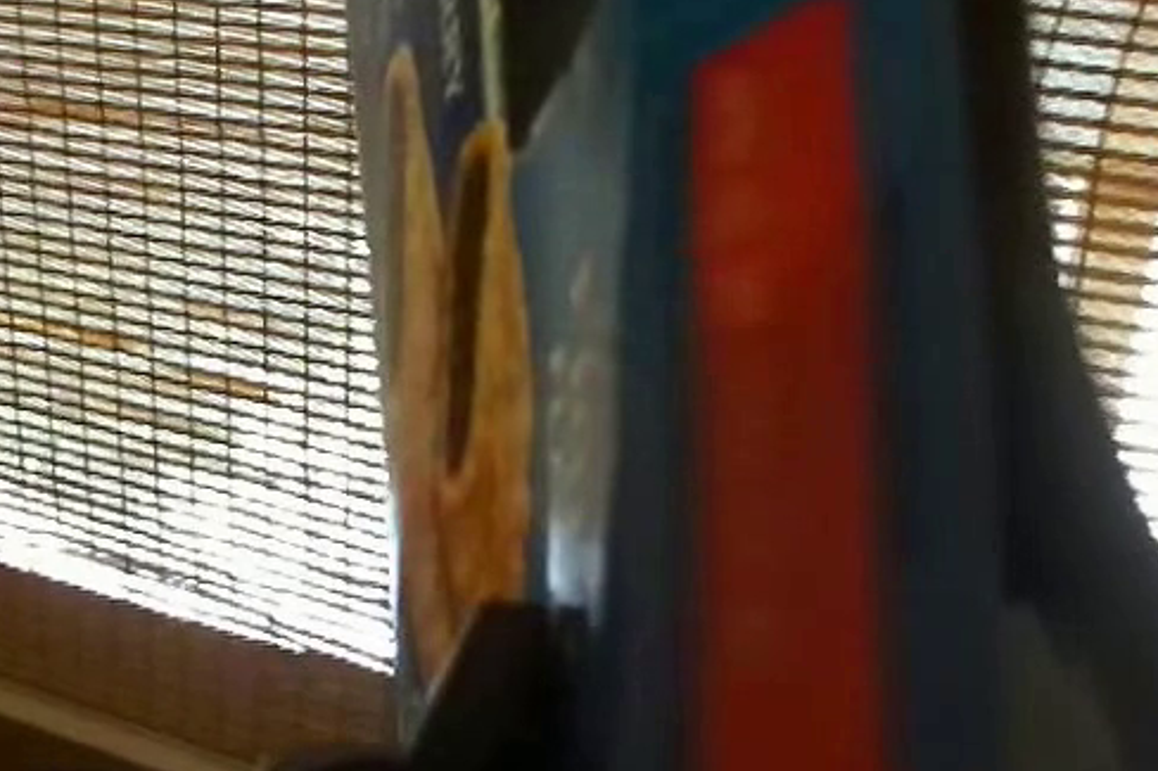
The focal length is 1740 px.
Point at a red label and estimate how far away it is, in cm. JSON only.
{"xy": [789, 674], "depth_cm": 10.3}
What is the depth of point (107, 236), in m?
1.667
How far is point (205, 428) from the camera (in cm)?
168.3
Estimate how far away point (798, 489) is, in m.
0.104
